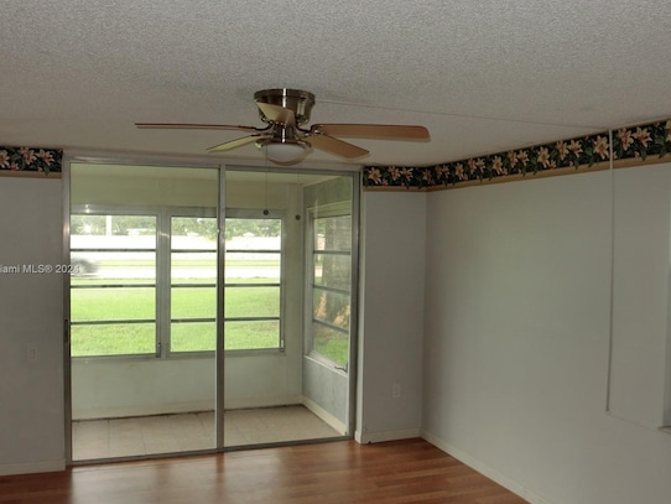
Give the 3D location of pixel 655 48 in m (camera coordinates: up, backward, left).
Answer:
(0.65, -2.16, -1.02)

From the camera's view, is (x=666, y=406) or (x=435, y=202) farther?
(x=435, y=202)

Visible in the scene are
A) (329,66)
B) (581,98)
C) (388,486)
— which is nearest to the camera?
(329,66)

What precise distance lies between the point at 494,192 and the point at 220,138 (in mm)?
1943

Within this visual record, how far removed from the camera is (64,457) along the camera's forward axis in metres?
4.63

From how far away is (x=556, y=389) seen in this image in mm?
4038

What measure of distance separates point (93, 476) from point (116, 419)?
49cm

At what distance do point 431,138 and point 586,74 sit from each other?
1.51 meters

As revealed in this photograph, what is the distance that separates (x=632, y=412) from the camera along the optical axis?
137 inches

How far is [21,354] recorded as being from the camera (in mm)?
4516

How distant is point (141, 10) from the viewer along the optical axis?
71.6 inches

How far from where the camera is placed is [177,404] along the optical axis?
5.03 metres

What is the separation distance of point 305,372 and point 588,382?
229 cm

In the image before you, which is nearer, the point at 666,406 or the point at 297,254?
the point at 666,406

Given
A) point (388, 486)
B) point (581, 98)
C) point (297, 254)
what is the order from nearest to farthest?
point (581, 98) → point (388, 486) → point (297, 254)

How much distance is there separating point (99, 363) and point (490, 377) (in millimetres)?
2841

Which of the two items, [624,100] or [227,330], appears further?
[227,330]

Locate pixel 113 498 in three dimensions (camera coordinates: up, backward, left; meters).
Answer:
(-1.57, -4.11, 1.41)

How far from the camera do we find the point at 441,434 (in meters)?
5.29

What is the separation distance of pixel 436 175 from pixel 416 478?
7.71 feet

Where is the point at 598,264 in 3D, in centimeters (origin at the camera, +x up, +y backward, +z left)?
(-7, -372, -147)

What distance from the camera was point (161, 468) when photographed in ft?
15.3

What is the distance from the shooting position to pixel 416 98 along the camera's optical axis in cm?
288
